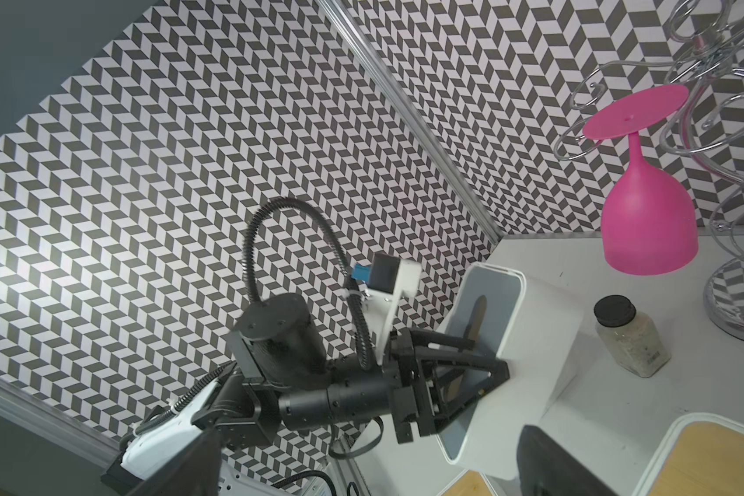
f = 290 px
Input: In a sideways sweep starting at the far left edge of the camera view, does the gripper line up with the pink goblet before or after its current spot?
Output: after
Input: If a rail moved the gripper sideways until it reached the pink goblet, would it carry the gripper right or left in the camera image?
Output: right
